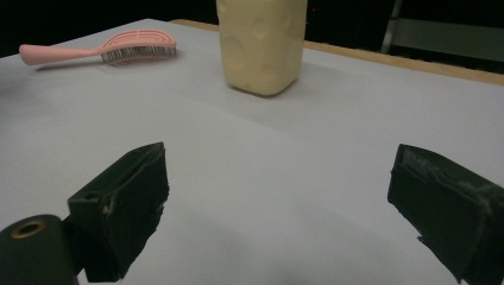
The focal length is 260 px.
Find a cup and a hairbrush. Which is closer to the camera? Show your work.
Cup: pixel (263, 44), depth ≈ 26.9 cm
Hairbrush: pixel (119, 46), depth ≈ 39.0 cm
Depths: 26.9 < 39.0
Answer: cup
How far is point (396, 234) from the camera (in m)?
0.169
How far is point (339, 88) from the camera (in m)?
0.328
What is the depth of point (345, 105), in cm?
29.8
